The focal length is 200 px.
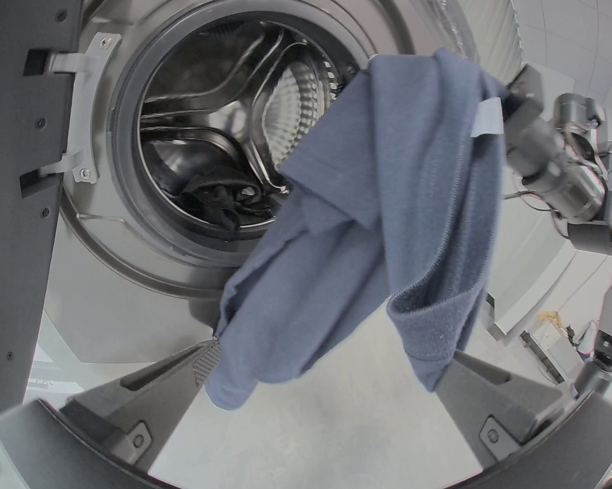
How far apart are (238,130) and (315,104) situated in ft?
0.698

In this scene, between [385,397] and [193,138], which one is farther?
[385,397]

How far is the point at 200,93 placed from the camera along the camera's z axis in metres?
0.315

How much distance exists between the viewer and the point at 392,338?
29.40 inches

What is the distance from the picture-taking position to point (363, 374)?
55.4 centimetres

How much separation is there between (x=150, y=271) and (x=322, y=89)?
0.530 m

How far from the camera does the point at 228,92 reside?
337 millimetres

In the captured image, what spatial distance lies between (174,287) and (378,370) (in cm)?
65.8

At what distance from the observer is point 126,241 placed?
181 mm

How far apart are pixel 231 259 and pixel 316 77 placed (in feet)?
1.544

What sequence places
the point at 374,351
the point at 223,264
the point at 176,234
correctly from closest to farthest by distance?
the point at 176,234, the point at 223,264, the point at 374,351

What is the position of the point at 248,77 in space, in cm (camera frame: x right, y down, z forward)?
(-12.2, -35.1, 33.7)

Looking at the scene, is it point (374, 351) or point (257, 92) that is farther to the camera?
point (374, 351)

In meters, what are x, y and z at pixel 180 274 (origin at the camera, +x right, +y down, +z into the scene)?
(-0.168, 0.041, 0.243)

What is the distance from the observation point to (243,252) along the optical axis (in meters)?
0.282

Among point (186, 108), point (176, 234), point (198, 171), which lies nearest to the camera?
point (176, 234)

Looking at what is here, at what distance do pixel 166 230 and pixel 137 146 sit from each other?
0.097 metres

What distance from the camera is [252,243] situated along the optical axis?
0.311 m

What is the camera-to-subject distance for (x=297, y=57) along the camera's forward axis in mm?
363

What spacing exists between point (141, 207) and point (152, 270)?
0.290 ft

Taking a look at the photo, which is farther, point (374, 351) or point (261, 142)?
point (374, 351)

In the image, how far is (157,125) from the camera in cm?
31.9

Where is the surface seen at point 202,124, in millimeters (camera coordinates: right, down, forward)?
(-223, -255, 360)
